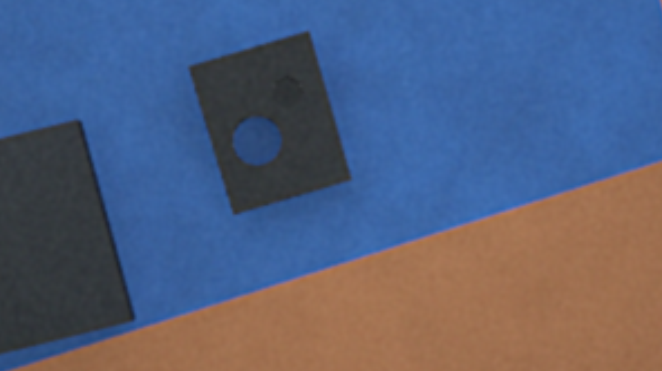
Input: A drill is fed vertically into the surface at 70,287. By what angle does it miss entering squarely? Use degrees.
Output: 0
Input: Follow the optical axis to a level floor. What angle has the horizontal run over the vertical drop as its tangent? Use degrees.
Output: 4
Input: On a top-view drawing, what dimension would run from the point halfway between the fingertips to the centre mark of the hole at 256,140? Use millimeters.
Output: 68
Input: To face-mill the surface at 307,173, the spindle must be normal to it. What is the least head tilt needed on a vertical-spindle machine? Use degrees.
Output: 0
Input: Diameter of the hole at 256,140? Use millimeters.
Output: 26
